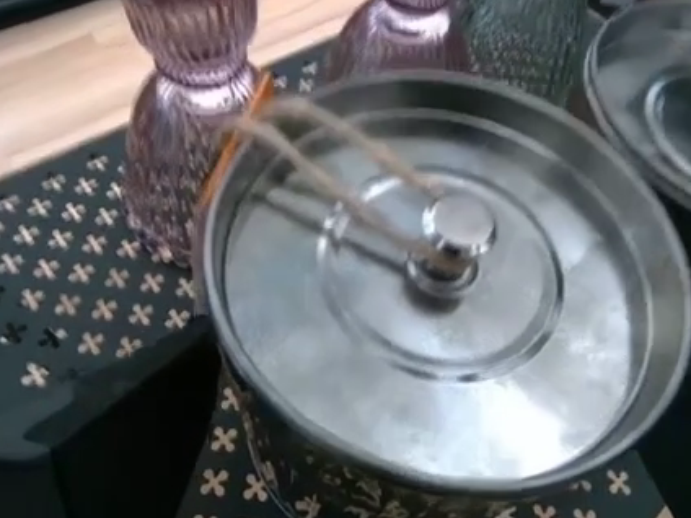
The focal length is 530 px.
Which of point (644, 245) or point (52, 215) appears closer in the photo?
point (644, 245)

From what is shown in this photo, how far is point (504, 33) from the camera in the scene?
0.210 meters

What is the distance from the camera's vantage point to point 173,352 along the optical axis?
0.088 m

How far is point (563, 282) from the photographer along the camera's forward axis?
0.288 feet

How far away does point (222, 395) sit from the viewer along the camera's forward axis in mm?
159

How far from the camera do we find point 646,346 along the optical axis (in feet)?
0.285

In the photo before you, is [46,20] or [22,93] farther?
[46,20]

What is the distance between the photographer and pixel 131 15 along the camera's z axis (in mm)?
123

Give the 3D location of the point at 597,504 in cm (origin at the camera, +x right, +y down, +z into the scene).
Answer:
(7.3, 7.1, 15.0)

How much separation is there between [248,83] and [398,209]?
0.268 ft

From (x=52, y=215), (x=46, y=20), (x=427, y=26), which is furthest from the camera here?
(x=46, y=20)

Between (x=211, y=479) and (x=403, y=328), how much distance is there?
9.6 centimetres

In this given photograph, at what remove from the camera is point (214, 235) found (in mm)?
85

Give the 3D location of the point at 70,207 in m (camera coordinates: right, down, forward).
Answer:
(-0.096, -0.018, 0.189)

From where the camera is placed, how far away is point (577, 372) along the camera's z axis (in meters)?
0.079

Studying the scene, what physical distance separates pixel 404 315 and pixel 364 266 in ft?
0.034

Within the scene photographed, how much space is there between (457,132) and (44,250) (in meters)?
0.146

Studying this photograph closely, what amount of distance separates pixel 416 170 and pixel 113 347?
11.6cm

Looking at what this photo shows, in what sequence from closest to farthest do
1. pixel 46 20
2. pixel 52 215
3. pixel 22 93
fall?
pixel 52 215, pixel 22 93, pixel 46 20

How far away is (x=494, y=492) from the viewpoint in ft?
0.230

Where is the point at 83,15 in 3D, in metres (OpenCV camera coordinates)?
(-0.221, -0.207, 0.452)

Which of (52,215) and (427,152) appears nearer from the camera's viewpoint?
(427,152)

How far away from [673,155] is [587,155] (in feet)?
0.075
